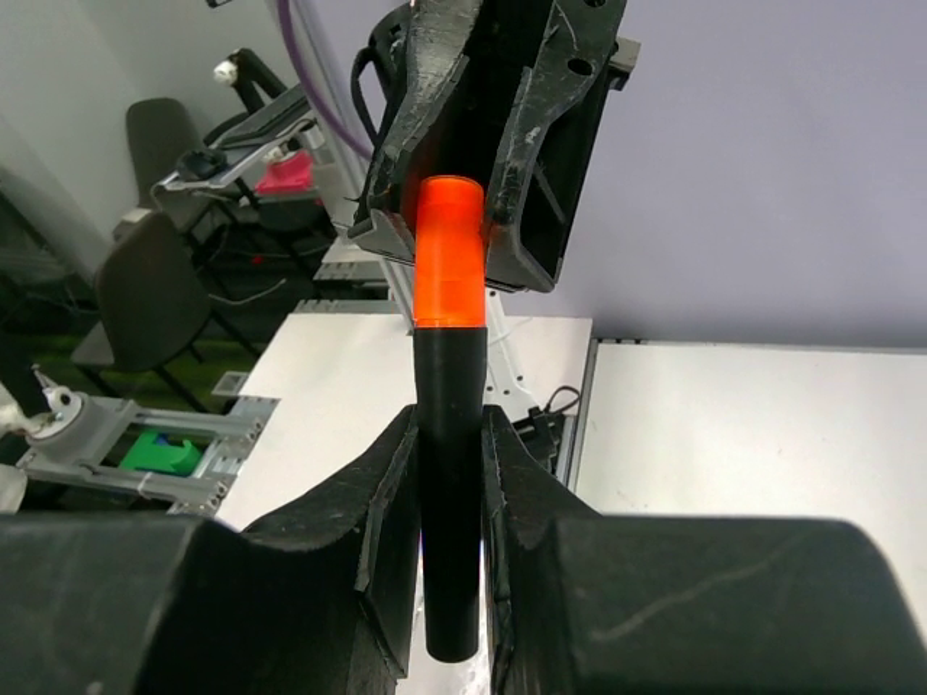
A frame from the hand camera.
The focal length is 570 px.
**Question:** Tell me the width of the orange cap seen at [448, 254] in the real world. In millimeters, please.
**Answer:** 15 millimetres.

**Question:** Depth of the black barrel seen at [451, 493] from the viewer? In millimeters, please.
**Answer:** 124 millimetres.

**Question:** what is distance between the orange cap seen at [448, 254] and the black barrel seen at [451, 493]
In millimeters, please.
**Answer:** 52 millimetres.

